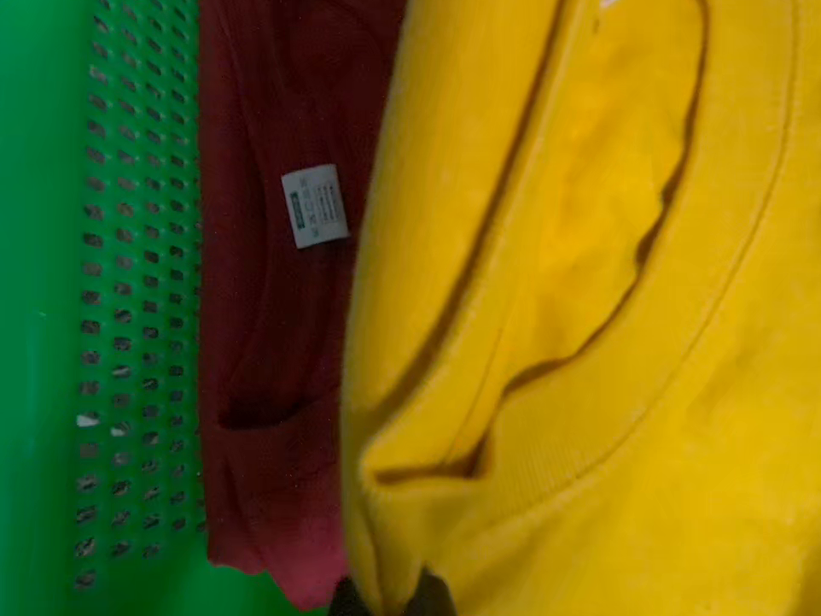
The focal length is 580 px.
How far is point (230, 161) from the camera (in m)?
0.199
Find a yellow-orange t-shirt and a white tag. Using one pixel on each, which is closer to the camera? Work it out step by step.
Yellow-orange t-shirt: pixel (786, 394), depth ≈ 13.0 cm
White tag: pixel (314, 184), depth ≈ 20.0 cm
Compare the depths: 13.0 < 20.0
Answer: yellow-orange t-shirt
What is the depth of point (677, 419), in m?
0.128
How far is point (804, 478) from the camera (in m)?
0.133
